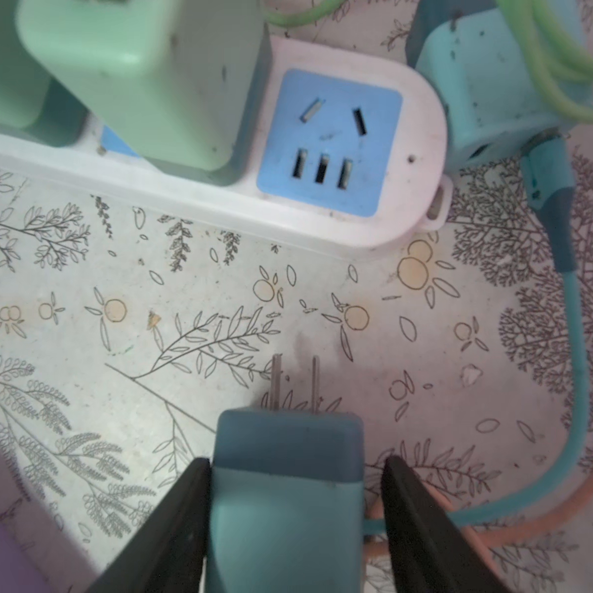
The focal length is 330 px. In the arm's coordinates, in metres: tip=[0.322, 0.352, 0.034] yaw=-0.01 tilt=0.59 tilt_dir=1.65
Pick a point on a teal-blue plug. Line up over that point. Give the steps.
Teal-blue plug: pixel (284, 503)
Spot straight below the gripper: (299, 480)
Gap right in the picture ≈ -0.003 m
Gap up in the picture ≈ 0.000 m
Picture right, in the arm's axes = (cos(yaw), sin(yaw)) = (cos(-0.01), sin(-0.01)) = (1.000, -0.010)
Picture up, in the arm's axes = (-sin(yaw), cos(yaw)) = (0.010, 1.000)
Move = gap right × picture right + gap up × picture up = -0.003 × (1.000, -0.010) + 0.000 × (0.010, 1.000) = (-0.003, 0.000) m
Target = tip + move = (0.322, 0.352) + (-0.003, 0.000) = (0.319, 0.352) m
Distance to move = √((-0.003)² + 0.000²) = 0.003 m
Lined up already (within 0.02 m)? 0.003 < 0.02, so yes
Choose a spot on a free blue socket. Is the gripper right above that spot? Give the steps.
Free blue socket: pixel (329, 141)
Spot straight below the gripper: (299, 480)
Gap right in the picture ≈ 0.008 m
Gap up in the picture ≈ 0.089 m
Picture right, in the arm's axes = (cos(yaw), sin(yaw)) = (cos(-0.01), sin(-0.01)) = (1.000, -0.010)
Picture up, in the arm's axes = (-sin(yaw), cos(yaw)) = (0.010, 1.000)
Move = gap right × picture right + gap up × picture up = 0.008 × (1.000, -0.010) + 0.089 × (0.010, 1.000) = (0.009, 0.089) m
Target = tip + move = (0.322, 0.352) + (0.009, 0.089) = (0.331, 0.441) m
Distance to move = √(0.009² + 0.089²) = 0.089 m
Lined up (within 0.02 m)? 0.089 ≥ 0.02, so no
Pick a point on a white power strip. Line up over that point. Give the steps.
White power strip: pixel (187, 190)
Spot straight below the gripper: (299, 480)
Gap right in the picture ≈ -0.032 m
Gap up in the picture ≈ 0.078 m
Picture right, in the arm's axes = (cos(yaw), sin(yaw)) = (cos(-0.01), sin(-0.01)) = (1.000, -0.010)
Picture up, in the arm's axes = (-sin(yaw), cos(yaw)) = (0.010, 1.000)
Move = gap right × picture right + gap up × picture up = -0.032 × (1.000, -0.010) + 0.078 × (0.010, 1.000) = (-0.031, 0.078) m
Target = tip + move = (0.322, 0.352) + (-0.031, 0.078) = (0.291, 0.430) m
Distance to move = √((-0.031)² + 0.078²) = 0.084 m
Lined up already (within 0.02 m)? 0.084 ≥ 0.02, so no
